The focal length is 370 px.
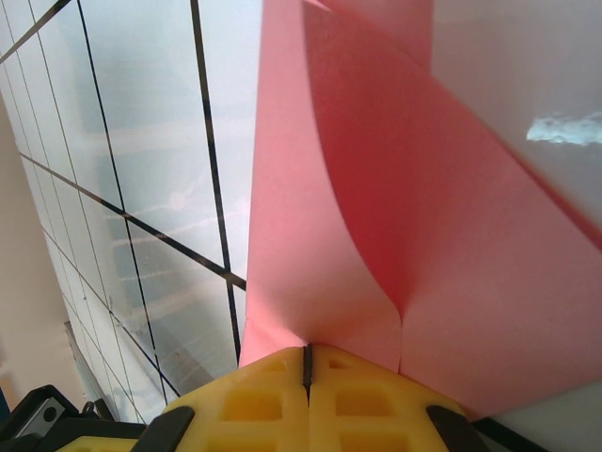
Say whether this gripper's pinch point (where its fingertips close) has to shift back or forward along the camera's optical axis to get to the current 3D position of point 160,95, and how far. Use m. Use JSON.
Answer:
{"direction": "forward", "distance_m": 0.029}

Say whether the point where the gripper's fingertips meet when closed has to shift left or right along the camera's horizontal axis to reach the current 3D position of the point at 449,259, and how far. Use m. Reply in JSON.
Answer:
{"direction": "right", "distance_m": 0.022}

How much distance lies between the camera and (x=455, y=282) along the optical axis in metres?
0.060

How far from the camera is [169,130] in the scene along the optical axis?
12.3cm

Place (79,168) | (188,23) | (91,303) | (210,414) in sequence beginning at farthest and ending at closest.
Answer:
(91,303), (79,168), (188,23), (210,414)

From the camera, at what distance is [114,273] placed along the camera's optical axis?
0.806 feet

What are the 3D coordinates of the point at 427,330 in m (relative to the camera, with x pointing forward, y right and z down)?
(0.066, 0.023, 0.018)

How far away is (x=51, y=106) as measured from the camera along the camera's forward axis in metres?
0.257

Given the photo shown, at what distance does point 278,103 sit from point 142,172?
9.8 centimetres

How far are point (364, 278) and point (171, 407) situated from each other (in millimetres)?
43

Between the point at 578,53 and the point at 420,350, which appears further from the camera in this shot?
the point at 420,350

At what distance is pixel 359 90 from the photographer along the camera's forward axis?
0.205 feet

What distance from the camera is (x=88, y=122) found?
0.195 meters

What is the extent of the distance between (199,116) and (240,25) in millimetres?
32

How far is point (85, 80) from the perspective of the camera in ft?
0.592

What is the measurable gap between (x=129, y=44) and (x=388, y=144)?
11.3cm

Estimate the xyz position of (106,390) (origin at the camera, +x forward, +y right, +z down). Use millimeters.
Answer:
(456, -240, 199)

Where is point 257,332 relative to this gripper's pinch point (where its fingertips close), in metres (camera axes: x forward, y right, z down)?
(0.015, -0.015, -0.004)

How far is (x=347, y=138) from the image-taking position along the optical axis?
67 millimetres

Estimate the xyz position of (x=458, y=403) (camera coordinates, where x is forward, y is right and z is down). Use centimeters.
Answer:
(6.6, 2.8, 3.1)

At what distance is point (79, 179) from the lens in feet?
0.820

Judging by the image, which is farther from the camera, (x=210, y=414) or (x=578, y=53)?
(x=210, y=414)

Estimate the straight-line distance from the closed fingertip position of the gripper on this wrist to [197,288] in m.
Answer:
0.066

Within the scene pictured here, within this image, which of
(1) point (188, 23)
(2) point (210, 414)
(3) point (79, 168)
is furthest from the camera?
(3) point (79, 168)

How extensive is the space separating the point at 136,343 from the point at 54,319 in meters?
0.515

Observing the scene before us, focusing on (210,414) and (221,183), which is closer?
(210,414)

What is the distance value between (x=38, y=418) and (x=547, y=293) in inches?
7.89
